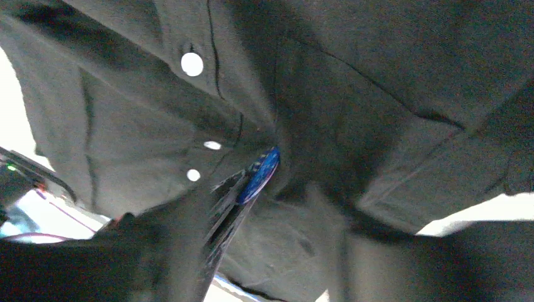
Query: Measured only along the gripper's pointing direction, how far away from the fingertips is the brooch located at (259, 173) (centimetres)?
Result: 1.5 centimetres
